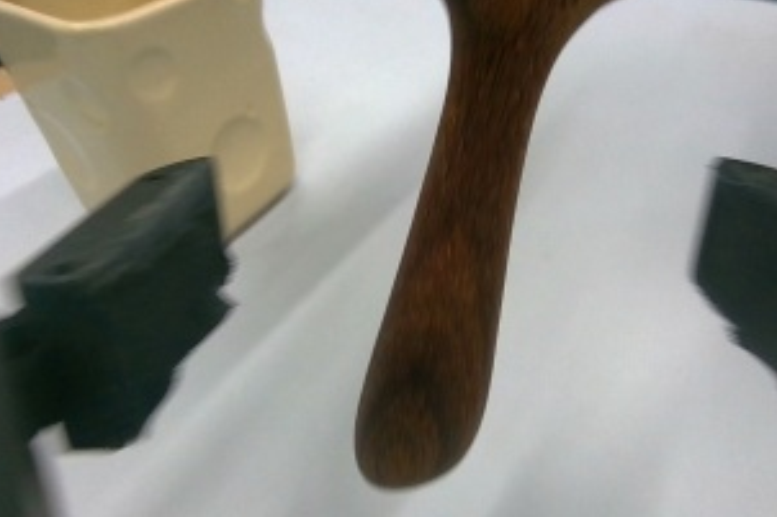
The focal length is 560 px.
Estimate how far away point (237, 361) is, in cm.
20.9
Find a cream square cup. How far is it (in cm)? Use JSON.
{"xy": [124, 29], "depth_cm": 17.7}
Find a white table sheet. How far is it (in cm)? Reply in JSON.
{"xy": [644, 425], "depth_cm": 18.7}
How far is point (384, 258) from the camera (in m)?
0.25
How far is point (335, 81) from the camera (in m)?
0.37
